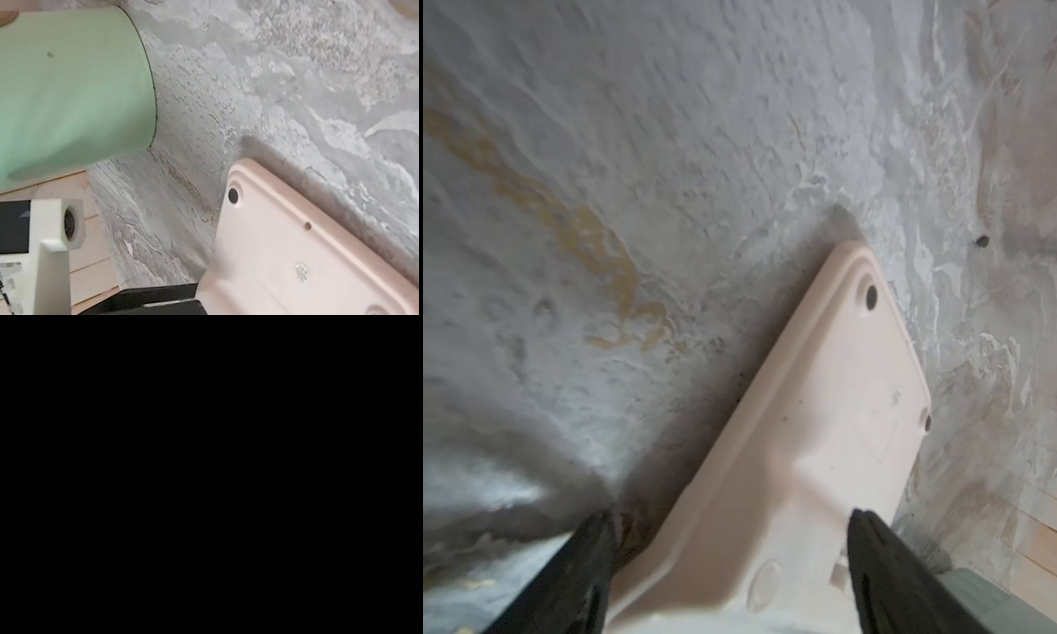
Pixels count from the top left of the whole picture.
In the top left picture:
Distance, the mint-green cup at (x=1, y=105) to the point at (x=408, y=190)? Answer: 0.227 m.
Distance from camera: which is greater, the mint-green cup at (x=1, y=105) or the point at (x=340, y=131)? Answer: The mint-green cup at (x=1, y=105).
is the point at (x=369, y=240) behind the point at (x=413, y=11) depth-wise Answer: Yes.
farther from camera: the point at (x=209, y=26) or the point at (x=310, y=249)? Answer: The point at (x=209, y=26).
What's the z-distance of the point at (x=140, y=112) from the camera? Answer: 0.299 m.
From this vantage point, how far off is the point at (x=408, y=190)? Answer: 0.138 m.
